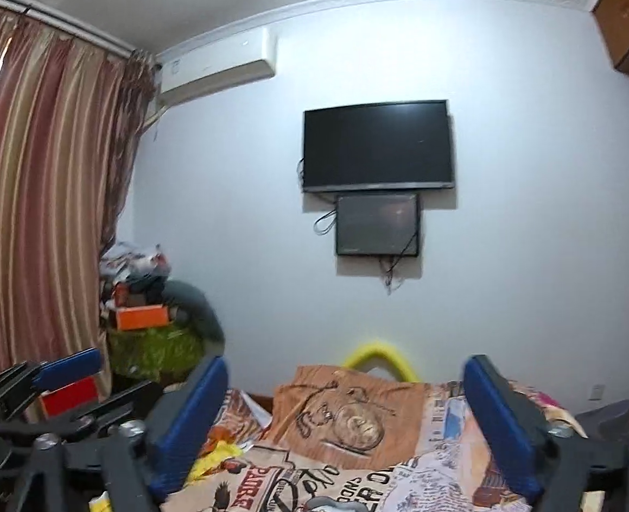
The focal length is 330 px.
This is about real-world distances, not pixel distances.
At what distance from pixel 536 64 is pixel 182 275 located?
7.844 feet

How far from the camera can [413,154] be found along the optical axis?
144.7 cm

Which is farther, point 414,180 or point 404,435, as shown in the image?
point 414,180

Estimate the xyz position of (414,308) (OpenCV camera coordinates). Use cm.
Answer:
(47.3, 24.6, 152.4)

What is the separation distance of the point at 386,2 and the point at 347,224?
1.377m

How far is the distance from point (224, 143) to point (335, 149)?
727mm

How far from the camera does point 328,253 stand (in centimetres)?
166.9

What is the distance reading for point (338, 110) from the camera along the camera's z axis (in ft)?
5.147

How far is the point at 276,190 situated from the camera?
176.4 cm

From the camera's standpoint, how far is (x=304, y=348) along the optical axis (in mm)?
1720

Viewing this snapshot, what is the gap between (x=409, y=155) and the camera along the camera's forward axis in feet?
4.767

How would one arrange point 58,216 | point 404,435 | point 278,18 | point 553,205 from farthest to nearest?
point 278,18 > point 58,216 > point 553,205 > point 404,435

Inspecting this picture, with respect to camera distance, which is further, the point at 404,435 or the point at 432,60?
the point at 432,60

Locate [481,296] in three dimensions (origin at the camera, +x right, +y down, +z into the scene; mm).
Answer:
(769, 183, 1412)

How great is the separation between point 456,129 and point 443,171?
257mm

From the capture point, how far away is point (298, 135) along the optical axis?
67.70 inches

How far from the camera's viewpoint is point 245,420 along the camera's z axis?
42.45 inches

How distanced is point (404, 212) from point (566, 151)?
2.976ft

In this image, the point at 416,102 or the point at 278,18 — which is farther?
the point at 278,18

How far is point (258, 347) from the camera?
1.813 meters

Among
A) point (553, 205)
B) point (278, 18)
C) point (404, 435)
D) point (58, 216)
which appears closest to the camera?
point (404, 435)

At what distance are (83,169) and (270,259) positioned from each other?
1292 millimetres

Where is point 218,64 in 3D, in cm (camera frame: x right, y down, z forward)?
(-59.8, -116.0, 174.5)
